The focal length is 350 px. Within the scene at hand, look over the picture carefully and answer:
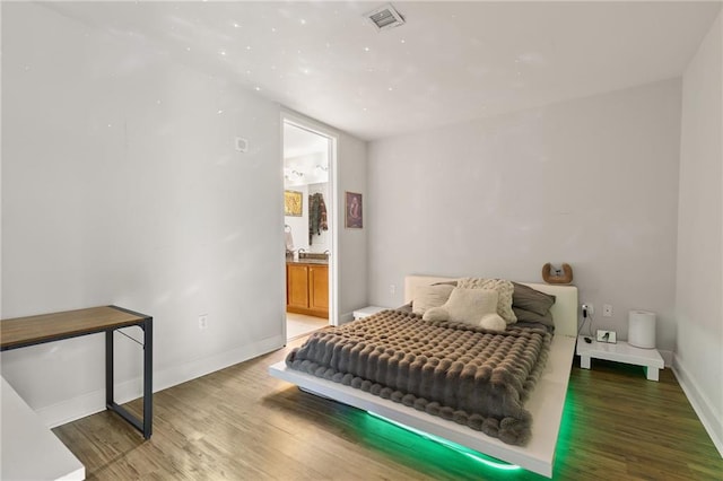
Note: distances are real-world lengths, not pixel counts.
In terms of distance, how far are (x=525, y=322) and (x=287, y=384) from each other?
6.99ft

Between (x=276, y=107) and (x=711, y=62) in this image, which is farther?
(x=276, y=107)

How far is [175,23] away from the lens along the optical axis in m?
2.16

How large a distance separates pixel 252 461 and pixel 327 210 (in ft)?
14.2

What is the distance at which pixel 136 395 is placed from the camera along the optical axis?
245 cm

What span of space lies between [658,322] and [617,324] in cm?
29

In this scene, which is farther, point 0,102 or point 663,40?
point 663,40

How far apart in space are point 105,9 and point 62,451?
92.2 inches

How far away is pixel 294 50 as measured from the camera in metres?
2.43

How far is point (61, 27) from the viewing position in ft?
6.88

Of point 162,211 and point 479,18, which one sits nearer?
point 479,18

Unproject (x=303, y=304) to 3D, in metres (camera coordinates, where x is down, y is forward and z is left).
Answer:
(0.93, 5.05, 0.85)

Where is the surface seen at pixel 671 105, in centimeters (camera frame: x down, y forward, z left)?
(-115, 296, -264)

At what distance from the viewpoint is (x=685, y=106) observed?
285cm

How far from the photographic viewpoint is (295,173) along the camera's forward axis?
235 inches

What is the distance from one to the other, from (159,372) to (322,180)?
379cm

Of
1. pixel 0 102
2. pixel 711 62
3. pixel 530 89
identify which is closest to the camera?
pixel 0 102

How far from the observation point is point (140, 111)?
8.05 feet

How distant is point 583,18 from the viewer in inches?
82.5

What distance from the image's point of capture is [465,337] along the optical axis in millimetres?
2607

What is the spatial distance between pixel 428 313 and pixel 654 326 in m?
1.89

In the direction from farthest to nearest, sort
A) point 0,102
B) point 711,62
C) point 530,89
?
point 530,89 > point 711,62 > point 0,102

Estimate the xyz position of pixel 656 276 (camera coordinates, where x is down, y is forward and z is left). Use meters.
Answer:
(0.31, 3.04, -2.58)
